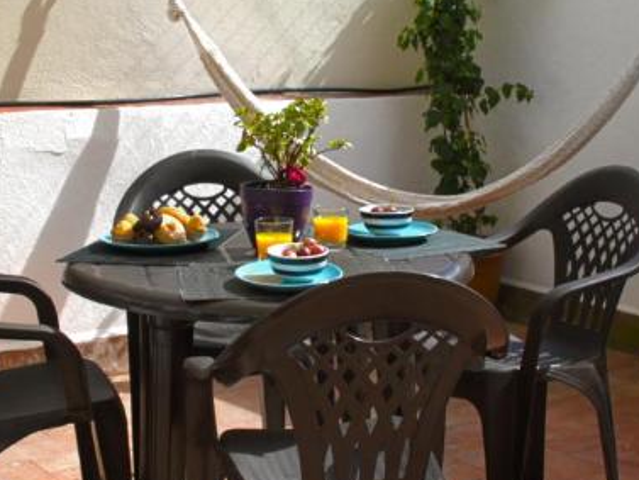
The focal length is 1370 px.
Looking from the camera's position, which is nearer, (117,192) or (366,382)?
(366,382)

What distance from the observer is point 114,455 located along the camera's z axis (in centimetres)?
280

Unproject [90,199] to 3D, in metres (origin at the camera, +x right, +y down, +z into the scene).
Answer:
(-0.75, -0.13, 4.47)

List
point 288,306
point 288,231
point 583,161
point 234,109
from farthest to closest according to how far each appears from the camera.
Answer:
point 583,161 > point 234,109 > point 288,231 > point 288,306

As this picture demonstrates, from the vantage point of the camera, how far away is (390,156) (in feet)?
17.1

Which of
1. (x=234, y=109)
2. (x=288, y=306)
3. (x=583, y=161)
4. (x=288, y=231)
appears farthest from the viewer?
(x=583, y=161)

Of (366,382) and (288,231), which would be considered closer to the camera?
(366,382)

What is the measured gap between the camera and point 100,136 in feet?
14.7

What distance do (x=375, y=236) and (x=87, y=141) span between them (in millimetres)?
1615

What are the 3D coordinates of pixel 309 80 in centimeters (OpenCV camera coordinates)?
(-4, -59, 502)

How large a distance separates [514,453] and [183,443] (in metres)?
0.74

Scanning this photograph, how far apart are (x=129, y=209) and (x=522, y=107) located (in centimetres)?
209

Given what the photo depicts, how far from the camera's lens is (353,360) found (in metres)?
2.25

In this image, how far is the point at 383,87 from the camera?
5.25 m

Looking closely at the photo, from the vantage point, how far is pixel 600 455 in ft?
12.5

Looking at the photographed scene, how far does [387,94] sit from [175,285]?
8.74 feet

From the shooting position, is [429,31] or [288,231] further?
[429,31]

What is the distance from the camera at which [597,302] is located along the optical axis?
3.40m

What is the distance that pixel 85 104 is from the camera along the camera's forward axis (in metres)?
4.46

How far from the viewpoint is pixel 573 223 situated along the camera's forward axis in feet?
11.9

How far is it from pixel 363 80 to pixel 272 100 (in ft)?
1.70

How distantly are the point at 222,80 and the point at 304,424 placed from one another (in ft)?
7.40

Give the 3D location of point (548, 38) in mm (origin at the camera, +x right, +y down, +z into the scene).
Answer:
(835, -737, 4987)
